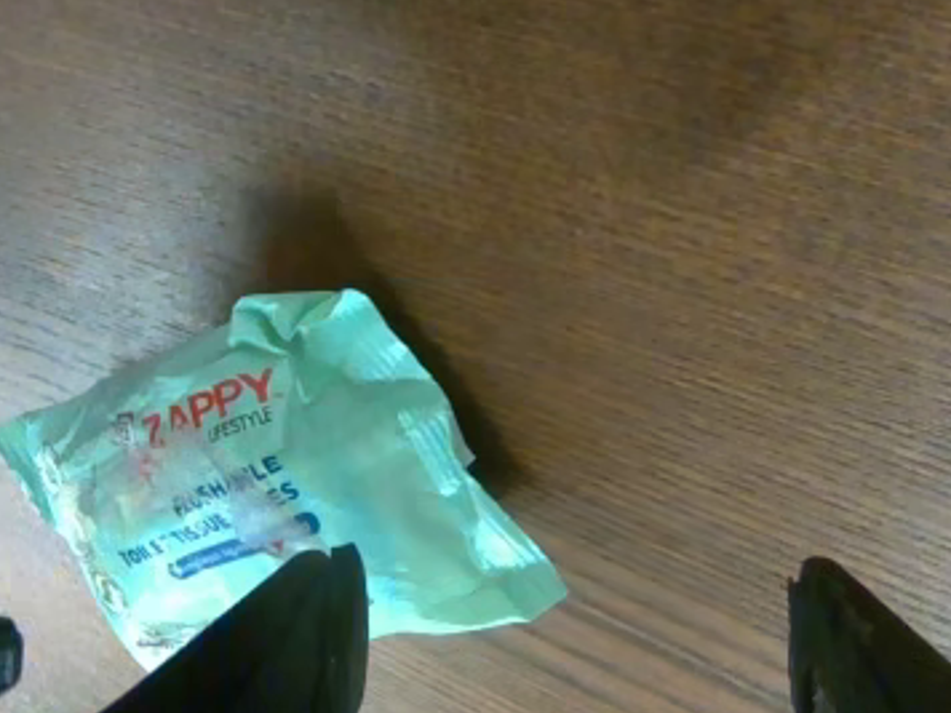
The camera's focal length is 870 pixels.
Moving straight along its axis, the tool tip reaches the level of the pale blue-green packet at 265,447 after 6.1 cm.
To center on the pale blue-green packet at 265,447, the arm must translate left.
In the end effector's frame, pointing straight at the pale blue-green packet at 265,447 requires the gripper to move down.
